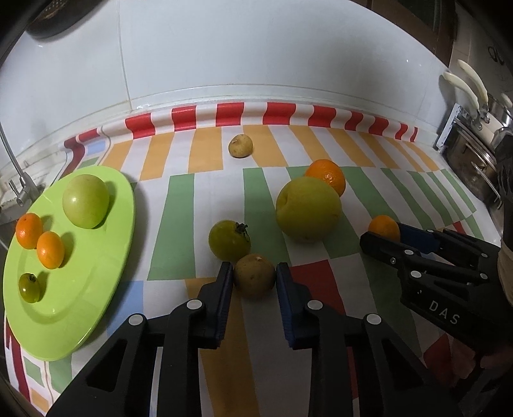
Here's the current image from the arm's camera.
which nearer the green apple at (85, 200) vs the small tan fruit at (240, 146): green apple
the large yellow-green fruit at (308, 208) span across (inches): 1.9
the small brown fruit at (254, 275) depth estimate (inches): 4.3
